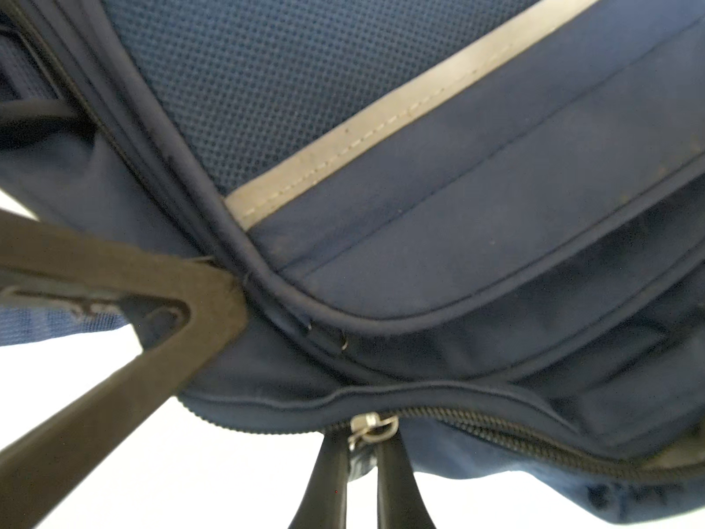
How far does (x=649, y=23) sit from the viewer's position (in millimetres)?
77

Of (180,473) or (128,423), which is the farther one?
(180,473)

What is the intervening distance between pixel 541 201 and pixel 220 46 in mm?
88

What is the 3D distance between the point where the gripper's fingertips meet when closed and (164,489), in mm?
153

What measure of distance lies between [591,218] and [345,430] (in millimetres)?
84

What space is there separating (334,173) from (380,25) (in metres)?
0.037

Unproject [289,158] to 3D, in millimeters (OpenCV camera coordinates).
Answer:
(-15, -24, 72)

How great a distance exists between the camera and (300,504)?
6.1 cm

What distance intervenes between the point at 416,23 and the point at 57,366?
236 millimetres

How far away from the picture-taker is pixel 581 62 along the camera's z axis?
76mm

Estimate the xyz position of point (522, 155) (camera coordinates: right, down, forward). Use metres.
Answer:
(0.046, -0.027, 0.077)

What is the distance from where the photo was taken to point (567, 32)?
2.95 inches

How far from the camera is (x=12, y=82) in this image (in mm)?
82

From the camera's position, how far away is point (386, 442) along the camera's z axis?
0.256ft

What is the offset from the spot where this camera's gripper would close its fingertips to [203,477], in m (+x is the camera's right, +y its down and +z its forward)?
(-0.087, 0.066, 0.079)

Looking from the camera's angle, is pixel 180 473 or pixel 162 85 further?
pixel 180 473

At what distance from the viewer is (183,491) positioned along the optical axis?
175 millimetres

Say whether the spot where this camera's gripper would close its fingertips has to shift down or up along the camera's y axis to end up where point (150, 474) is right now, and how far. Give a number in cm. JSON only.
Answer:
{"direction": "down", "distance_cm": 6.4}

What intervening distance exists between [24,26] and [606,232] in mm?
156

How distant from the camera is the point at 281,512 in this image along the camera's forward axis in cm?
17.4

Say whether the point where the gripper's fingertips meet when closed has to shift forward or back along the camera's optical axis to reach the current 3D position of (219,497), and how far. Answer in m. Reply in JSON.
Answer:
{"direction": "forward", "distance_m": 0.079}

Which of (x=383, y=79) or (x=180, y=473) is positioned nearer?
(x=383, y=79)

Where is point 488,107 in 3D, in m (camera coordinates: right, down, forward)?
(0.036, -0.039, 0.076)

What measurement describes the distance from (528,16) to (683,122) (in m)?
0.051

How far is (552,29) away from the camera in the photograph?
0.245 ft
